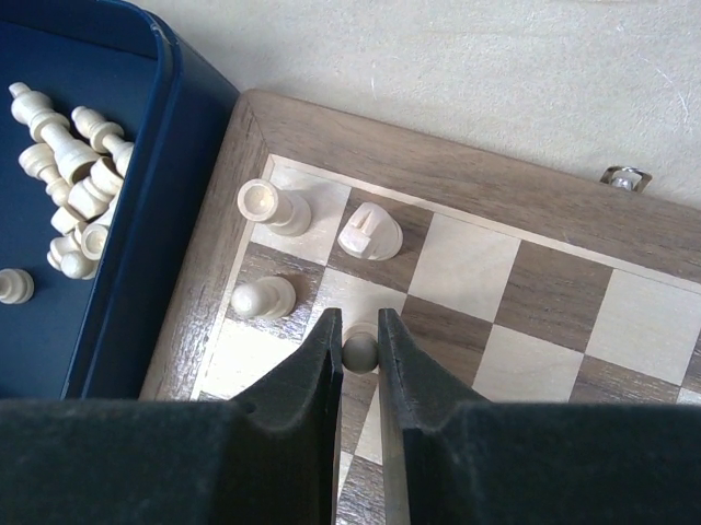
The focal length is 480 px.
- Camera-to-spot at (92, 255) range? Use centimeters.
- 18.1 cm
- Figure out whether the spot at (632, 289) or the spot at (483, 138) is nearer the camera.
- the spot at (632, 289)
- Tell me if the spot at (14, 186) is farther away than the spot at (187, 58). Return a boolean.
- true
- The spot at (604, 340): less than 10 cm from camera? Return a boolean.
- false
